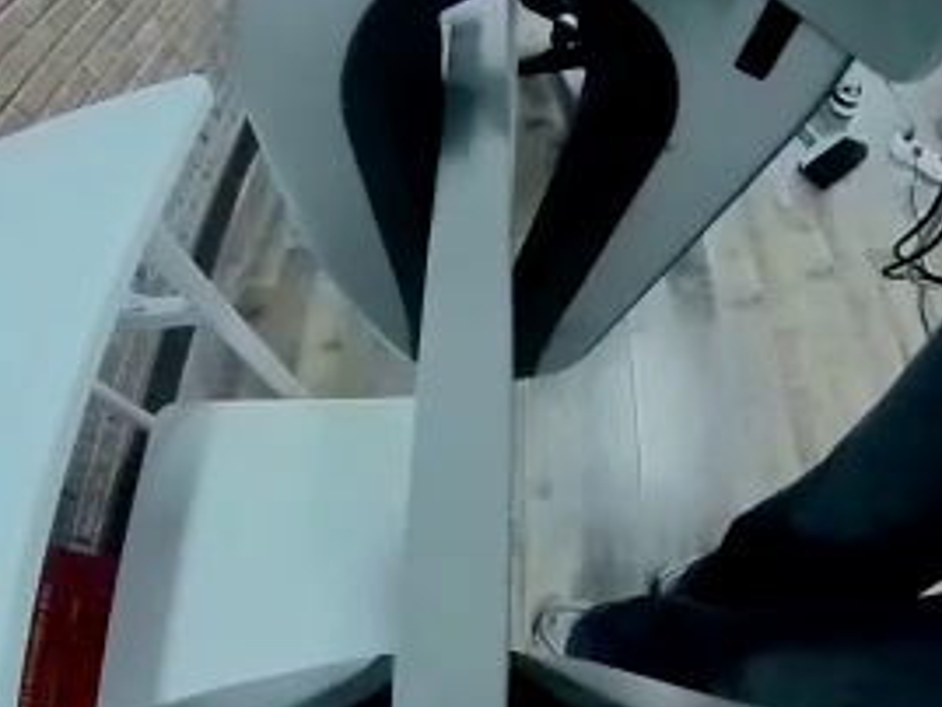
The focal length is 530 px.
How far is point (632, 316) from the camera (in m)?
1.03
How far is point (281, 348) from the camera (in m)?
1.13
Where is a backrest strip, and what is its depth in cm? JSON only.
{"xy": [467, 369], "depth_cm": 9.8}
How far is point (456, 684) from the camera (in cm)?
7.6
